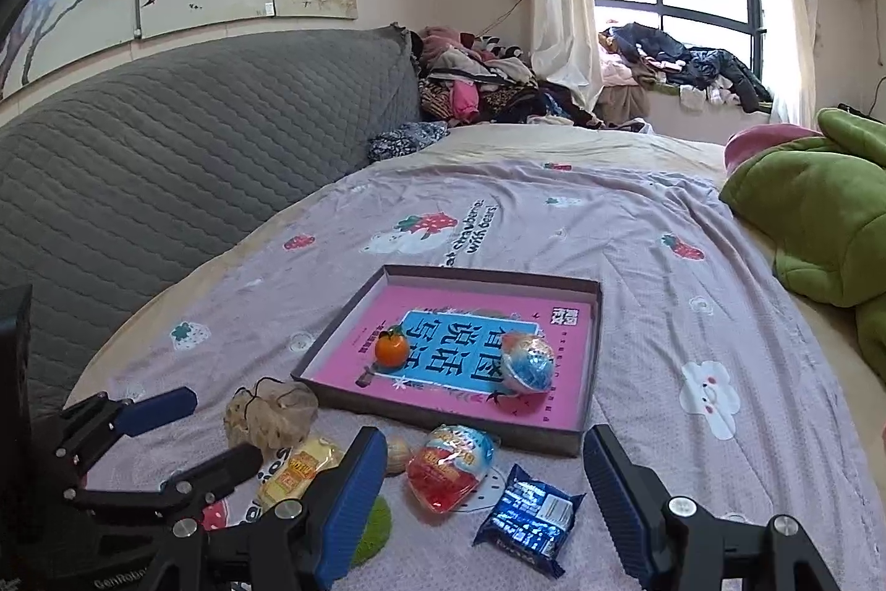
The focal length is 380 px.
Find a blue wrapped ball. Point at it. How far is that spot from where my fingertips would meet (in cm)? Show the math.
Where the fingertips would meet: pixel (491, 438), depth ≈ 12.9 cm
Blue wrapped ball: pixel (527, 367), depth ≈ 32.4 cm
Forward = object depth - fingertip depth = 32.4 - 12.9 = 19.5 cm
Right of the fingertips ≈ 3.3 cm
Down from the fingertips ≈ -0.8 cm
Total distance = √(forward² + right² + down²) = √(19.5² + 3.3² + (-0.8)²) = 19.8 cm
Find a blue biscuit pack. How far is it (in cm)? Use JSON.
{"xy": [530, 520], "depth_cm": 23.8}
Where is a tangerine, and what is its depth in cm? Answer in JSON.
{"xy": [391, 348], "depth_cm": 39.0}
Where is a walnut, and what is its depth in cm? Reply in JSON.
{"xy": [397, 453], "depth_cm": 28.9}
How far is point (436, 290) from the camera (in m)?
0.507
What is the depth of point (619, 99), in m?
2.103
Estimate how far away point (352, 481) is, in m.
0.088
